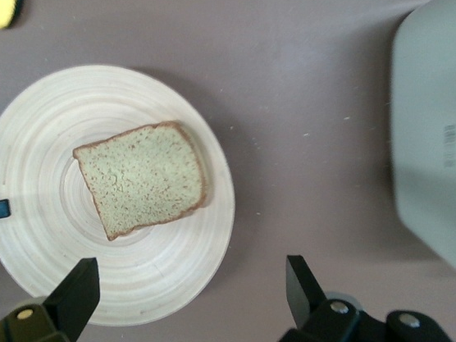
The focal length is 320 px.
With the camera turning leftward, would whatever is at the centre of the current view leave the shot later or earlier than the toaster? Later
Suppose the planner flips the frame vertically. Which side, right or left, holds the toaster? Right
